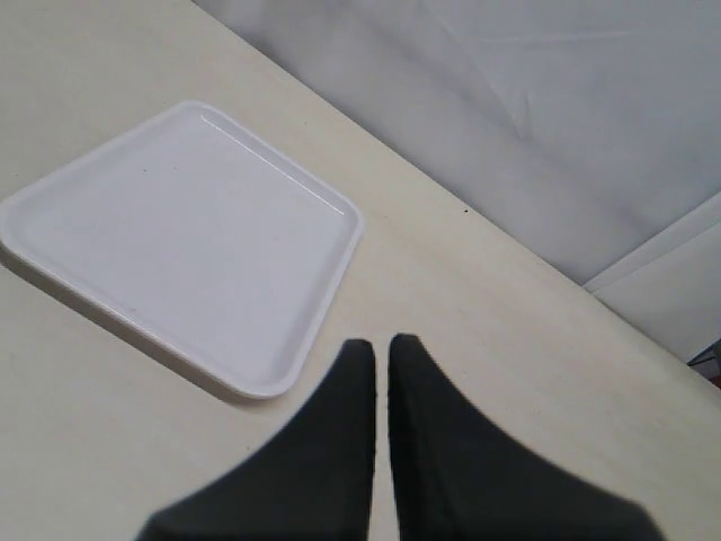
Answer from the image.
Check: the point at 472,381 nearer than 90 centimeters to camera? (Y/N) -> Y
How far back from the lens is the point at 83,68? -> Approx. 46.8 centimeters
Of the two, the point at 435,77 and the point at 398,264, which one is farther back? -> The point at 435,77
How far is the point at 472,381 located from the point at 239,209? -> Approx. 24.7 centimeters
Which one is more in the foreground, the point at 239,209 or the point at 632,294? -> The point at 239,209
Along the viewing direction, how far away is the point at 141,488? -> Approx. 26.6 centimeters
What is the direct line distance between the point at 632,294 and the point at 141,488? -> Approx. 64.9 centimeters
